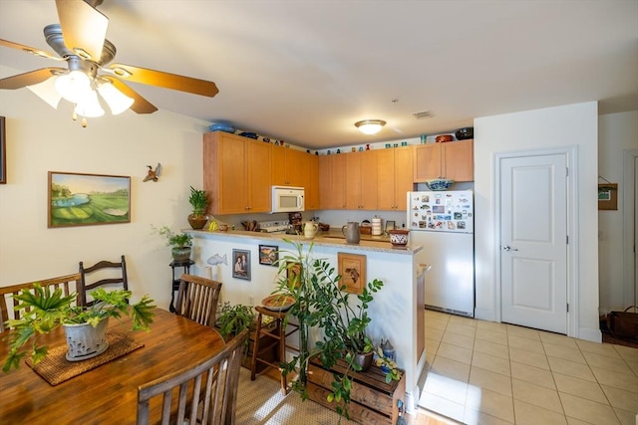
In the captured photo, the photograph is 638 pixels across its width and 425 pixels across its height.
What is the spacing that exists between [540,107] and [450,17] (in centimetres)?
228

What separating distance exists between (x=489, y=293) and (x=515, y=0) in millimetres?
3086

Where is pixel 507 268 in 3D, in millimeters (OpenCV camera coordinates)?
(2311, 683, 3312)

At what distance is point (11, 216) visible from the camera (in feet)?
6.88

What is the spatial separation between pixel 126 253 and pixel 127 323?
1.44 m

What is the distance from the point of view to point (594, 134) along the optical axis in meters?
2.84

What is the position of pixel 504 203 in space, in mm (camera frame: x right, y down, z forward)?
(2272, -110, 3309)

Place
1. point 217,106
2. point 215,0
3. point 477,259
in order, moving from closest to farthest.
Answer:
point 215,0, point 217,106, point 477,259

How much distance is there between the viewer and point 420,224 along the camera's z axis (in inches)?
146

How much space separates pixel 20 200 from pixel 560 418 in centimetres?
429

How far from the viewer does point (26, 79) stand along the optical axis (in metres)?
1.38

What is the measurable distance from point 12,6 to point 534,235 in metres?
4.70

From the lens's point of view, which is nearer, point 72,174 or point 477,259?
point 72,174

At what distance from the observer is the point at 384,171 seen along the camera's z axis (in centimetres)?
437

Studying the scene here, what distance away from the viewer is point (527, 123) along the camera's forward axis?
3.12 meters

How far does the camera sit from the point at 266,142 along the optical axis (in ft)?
12.8

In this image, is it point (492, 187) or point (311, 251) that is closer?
point (311, 251)

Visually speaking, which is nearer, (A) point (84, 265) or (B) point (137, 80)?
(B) point (137, 80)

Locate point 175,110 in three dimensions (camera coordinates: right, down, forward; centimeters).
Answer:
(-163, -116, 308)

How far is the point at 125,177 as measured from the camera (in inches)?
108

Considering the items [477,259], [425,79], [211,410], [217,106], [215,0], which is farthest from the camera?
[477,259]

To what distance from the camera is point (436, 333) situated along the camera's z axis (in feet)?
10.0

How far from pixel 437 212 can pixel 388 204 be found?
0.89 metres
